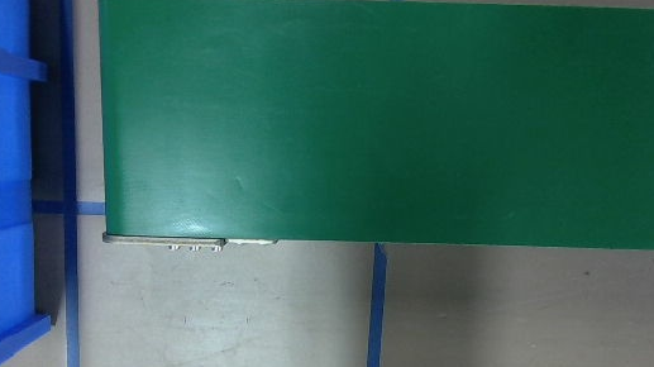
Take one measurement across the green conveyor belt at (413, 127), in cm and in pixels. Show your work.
Real size: about 14.9 cm
Opposite edges: (410, 242), (418, 3)
Size in the image = sqrt((418 - 410)^2 + (242 - 3)^2) = 239 px
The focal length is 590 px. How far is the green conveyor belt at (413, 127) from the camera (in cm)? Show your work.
Depth = focal length * real size / size in the image = 590 * 14.9 / 239 = 36.8 cm
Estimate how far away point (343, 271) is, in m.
0.458
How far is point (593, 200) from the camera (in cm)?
38.0
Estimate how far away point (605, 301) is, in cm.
46.0
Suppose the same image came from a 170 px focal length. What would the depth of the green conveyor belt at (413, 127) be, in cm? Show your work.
Depth = focal length * real size / size in the image = 170 * 14.9 / 239 = 10.6 cm
